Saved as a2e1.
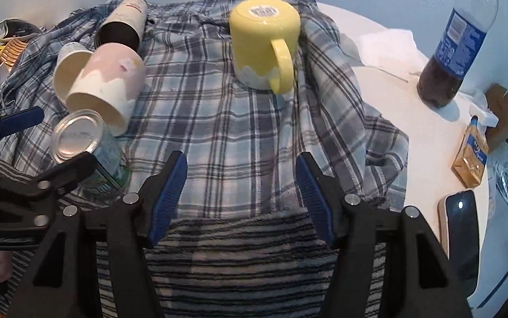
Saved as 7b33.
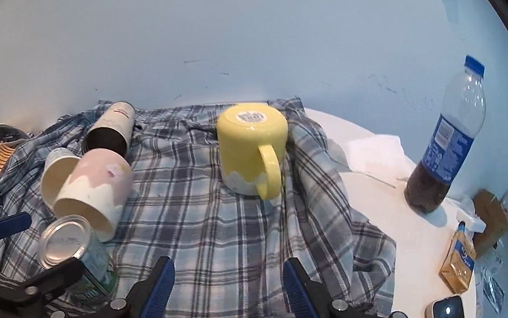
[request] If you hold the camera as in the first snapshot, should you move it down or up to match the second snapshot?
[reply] up
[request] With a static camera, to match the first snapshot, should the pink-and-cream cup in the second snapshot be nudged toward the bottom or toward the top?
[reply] toward the top
